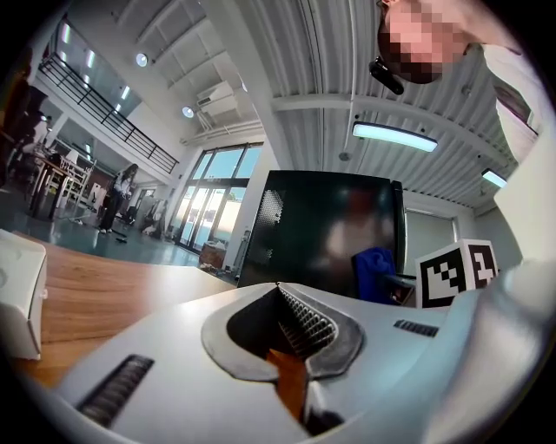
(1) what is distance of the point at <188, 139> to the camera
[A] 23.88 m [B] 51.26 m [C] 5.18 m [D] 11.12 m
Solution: C
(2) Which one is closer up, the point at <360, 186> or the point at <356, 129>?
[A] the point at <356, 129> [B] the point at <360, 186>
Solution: B
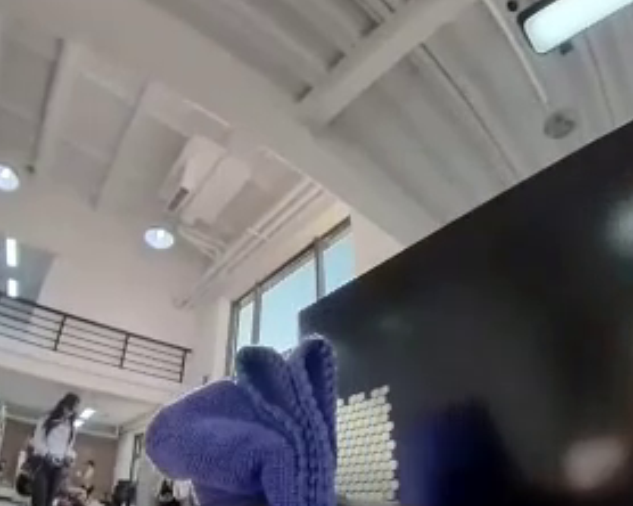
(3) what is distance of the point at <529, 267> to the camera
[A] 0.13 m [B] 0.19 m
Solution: A
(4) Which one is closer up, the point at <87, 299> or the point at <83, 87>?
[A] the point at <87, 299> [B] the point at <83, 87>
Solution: B
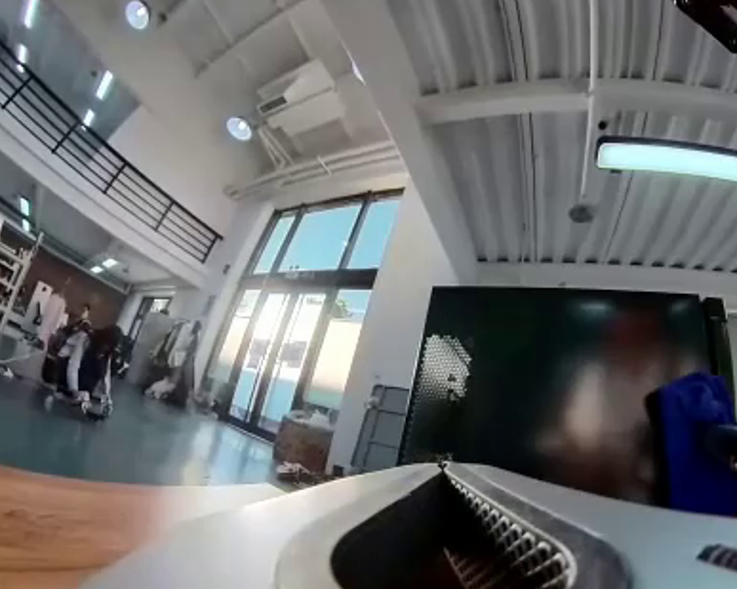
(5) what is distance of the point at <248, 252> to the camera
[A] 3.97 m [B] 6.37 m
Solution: B
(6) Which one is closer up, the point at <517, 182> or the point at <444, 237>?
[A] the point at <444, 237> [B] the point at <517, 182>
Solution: B
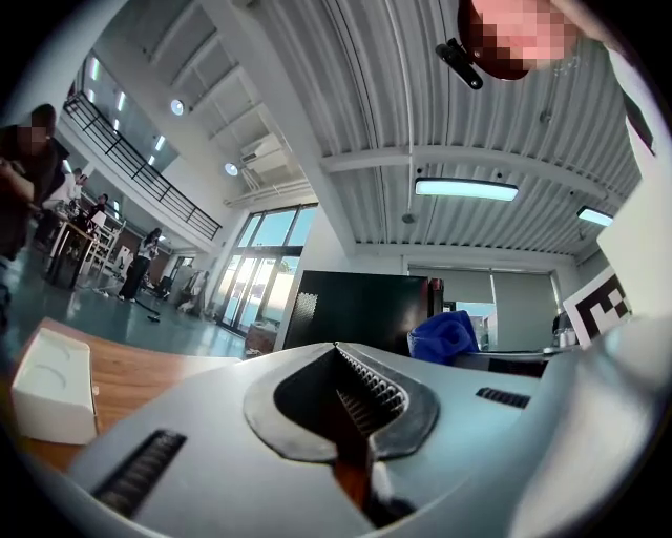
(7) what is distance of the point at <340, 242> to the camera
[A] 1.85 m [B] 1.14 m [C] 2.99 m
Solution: C
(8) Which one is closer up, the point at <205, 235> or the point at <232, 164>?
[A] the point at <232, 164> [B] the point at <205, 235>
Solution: A
